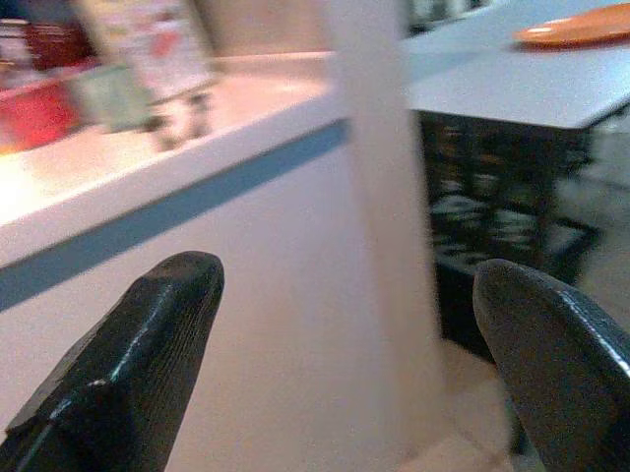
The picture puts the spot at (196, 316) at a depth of 82 mm.
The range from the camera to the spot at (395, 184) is 506 mm.
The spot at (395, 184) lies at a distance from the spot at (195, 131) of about 245 mm.
